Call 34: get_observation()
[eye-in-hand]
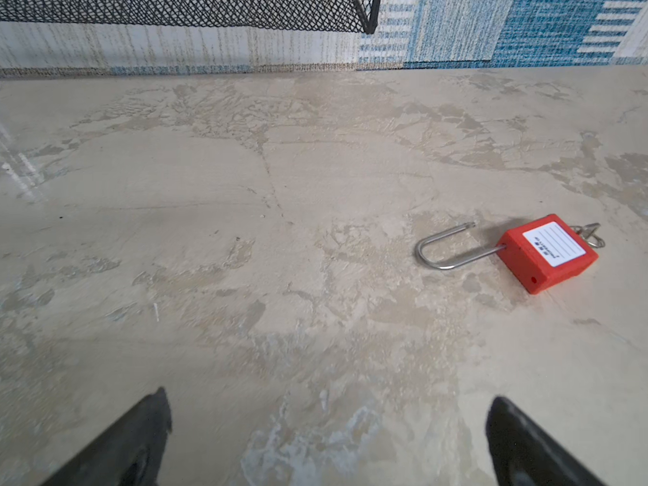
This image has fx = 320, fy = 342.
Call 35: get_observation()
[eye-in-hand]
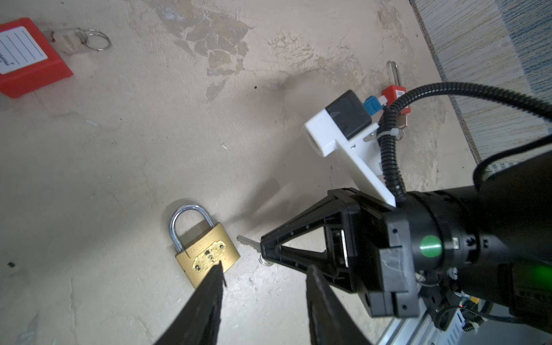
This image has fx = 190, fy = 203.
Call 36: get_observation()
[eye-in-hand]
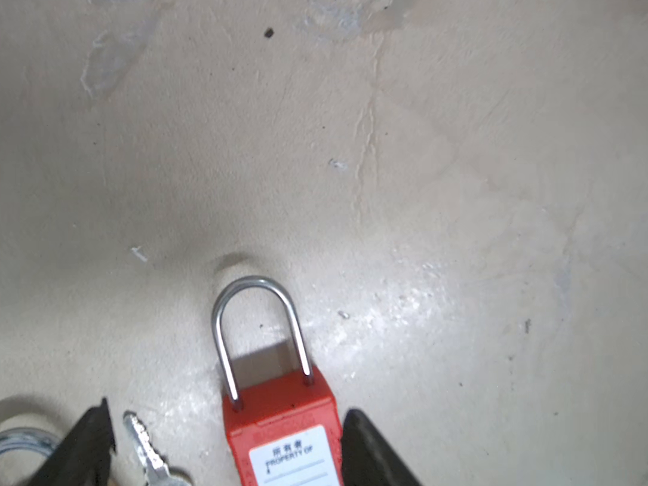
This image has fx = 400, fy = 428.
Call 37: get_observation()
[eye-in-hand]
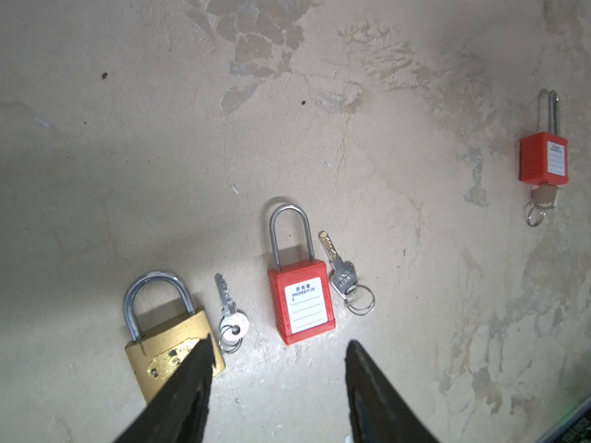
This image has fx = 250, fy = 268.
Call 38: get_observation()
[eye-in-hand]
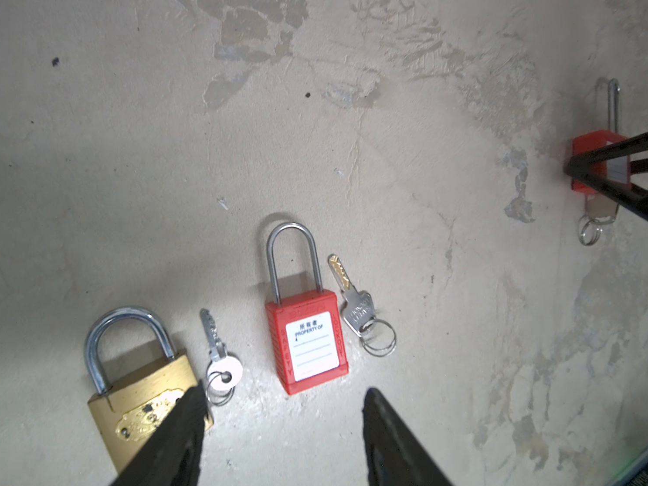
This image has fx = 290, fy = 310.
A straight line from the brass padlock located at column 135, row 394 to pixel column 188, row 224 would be 8.3 cm long.
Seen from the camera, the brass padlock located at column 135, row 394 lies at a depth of 13.0 cm.
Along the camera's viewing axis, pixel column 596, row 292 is 30.2 cm out.
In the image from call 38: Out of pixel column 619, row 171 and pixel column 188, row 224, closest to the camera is pixel column 188, row 224.
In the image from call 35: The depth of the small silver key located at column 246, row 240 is 20.4 cm.
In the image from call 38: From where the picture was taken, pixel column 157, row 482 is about 5.9 cm away.
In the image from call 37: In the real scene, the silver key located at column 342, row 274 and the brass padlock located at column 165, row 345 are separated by 13.2 cm, point to point.
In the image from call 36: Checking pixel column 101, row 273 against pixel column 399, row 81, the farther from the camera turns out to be pixel column 399, row 81.
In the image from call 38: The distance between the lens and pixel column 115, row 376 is 14.0 cm.
